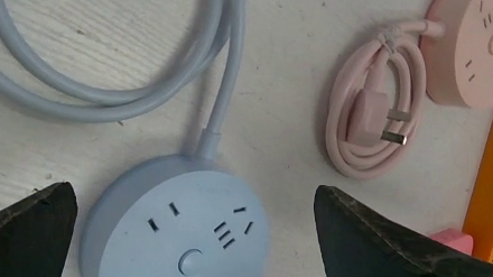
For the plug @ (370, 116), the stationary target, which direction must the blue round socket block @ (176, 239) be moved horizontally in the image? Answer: Right.
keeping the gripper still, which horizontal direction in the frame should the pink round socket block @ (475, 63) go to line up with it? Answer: Left.
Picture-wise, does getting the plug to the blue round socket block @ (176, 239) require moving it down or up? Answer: Down.
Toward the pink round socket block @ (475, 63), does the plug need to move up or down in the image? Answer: Up.
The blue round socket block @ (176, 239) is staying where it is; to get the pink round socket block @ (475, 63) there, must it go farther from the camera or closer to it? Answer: Closer.
